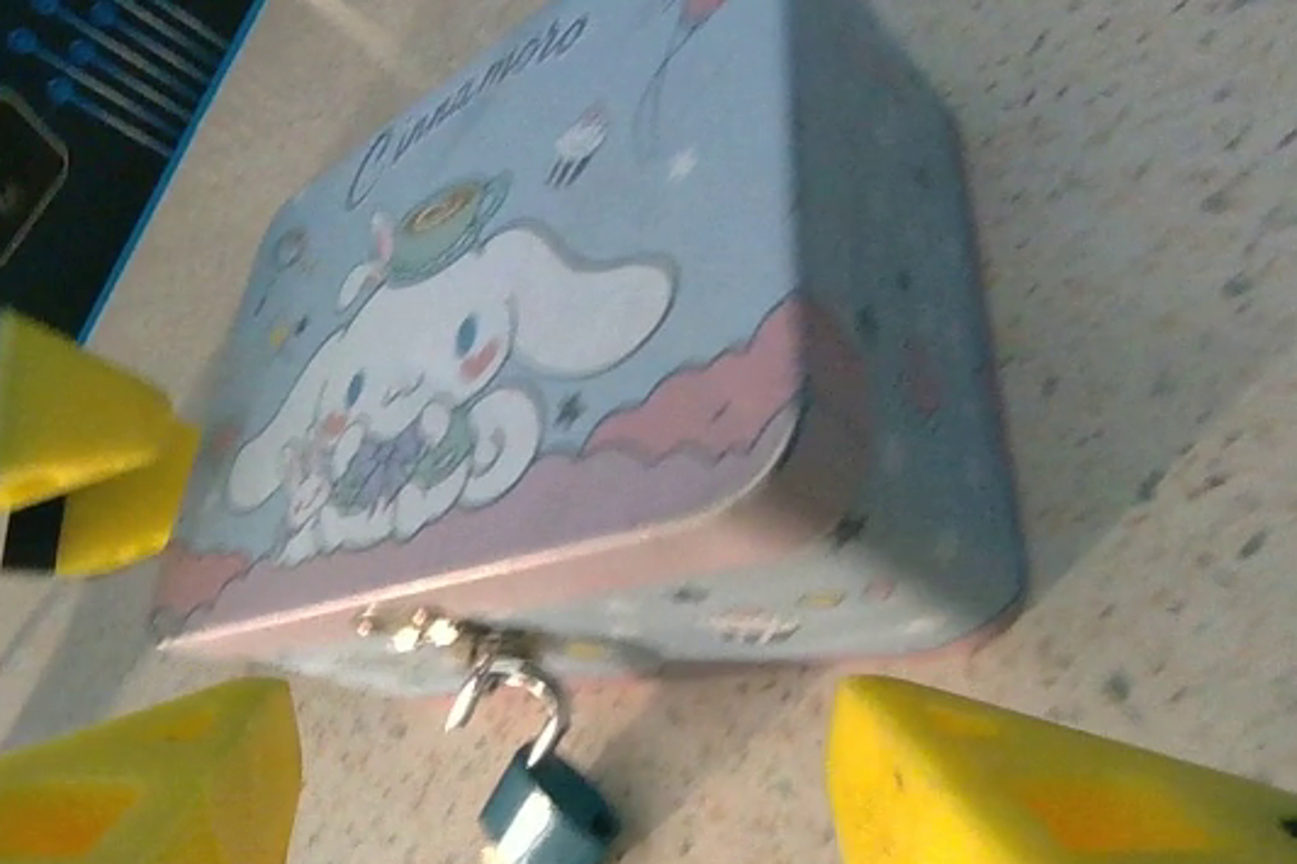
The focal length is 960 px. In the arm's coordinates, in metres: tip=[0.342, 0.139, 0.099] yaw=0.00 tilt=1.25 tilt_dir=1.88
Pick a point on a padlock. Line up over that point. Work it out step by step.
Padlock: at (551, 828)
Going straight down, the gripper lands at: (965, 861)
Offset right in the picture: about -0.069 m
Offset up in the picture: about 0.013 m
Picture right, in the arm's axes = (cos(yaw), sin(yaw)) = (cos(0.00), sin(0.00)) = (1.000, 0.000)
Picture up, in the arm's axes = (-sin(yaw), cos(yaw)) = (0.000, 1.000)
Move = offset right * picture right + offset up * picture up = -0.069 * (1.000, 0.000) + 0.013 * (0.000, 1.000) = (-0.069, 0.013) m
New position = tip + move = (0.342, 0.139) + (-0.069, 0.013) = (0.273, 0.152) m
Length of the move = sqrt((-0.069)^2 + 0.013^2) = 0.070 m
Lined up before the move (within 0.02 m)? 0.070 >= 0.02, so no
